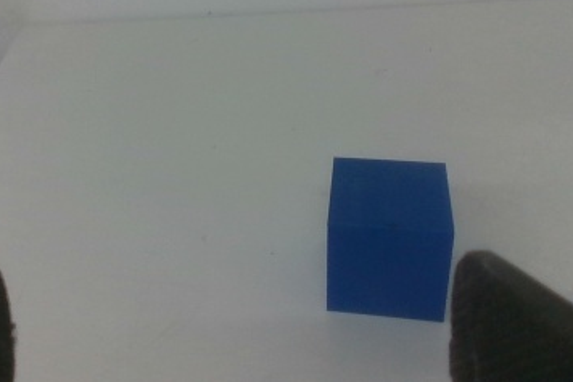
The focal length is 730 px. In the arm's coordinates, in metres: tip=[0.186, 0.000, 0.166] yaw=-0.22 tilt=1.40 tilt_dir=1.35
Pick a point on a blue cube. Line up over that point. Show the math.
Blue cube: at (388, 237)
Going straight down, the gripper lands: below the picture
Offset right in the picture ~ 0.064 m
Offset up in the picture ~ 0.149 m
Picture right, in the arm's axes = (cos(yaw), sin(yaw)) = (cos(-0.22), sin(-0.22)) = (0.976, -0.218)
Picture up, in the arm's axes = (-sin(yaw), cos(yaw)) = (0.218, 0.976)
Move = offset right * picture right + offset up * picture up = 0.064 * (0.976, -0.218) + 0.149 * (0.218, 0.976) = (0.095, 0.131) m
Goal = tip + move = (0.186, 0.000) + (0.095, 0.131) = (0.281, 0.131) m
Distance to move = sqrt(0.095**2 + 0.131**2) = 0.162 m
Lined up before moving (within 0.02 m)? 0.162 >= 0.02, so no
